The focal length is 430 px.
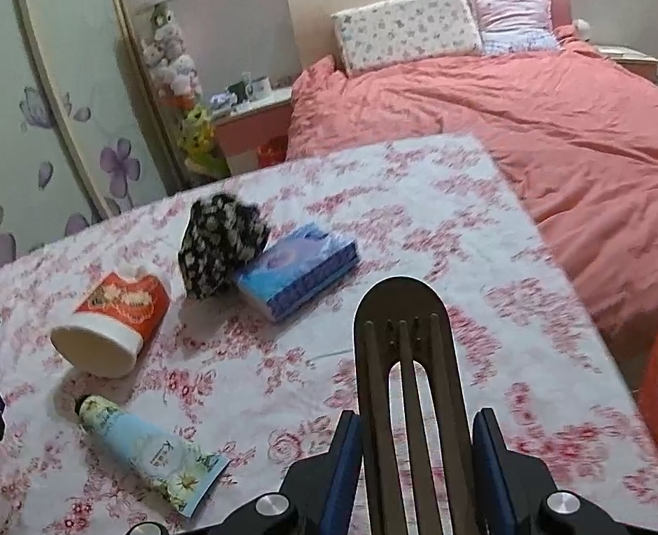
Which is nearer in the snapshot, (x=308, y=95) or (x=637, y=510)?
(x=637, y=510)

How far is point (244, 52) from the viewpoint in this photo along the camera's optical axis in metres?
2.093

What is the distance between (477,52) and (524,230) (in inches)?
74.88

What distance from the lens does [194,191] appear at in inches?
18.99

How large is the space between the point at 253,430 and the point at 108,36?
2.313 m

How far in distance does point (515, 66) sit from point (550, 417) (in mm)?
1825

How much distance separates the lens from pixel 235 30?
79.69 inches

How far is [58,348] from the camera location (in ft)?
0.898

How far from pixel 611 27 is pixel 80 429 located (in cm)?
291.0

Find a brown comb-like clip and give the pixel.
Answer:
[414, 450]

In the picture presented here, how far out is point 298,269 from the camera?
0.269 metres

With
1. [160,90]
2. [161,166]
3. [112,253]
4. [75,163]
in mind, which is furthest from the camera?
[161,166]

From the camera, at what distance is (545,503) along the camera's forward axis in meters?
0.065

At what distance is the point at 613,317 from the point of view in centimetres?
50.9

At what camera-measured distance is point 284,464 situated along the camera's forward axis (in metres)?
0.187

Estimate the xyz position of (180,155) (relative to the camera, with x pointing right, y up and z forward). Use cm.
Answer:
(-88.3, 65.7, 237.7)

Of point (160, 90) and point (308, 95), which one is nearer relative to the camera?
point (308, 95)

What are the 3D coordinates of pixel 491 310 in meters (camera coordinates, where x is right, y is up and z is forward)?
(0.090, -0.023, 0.227)
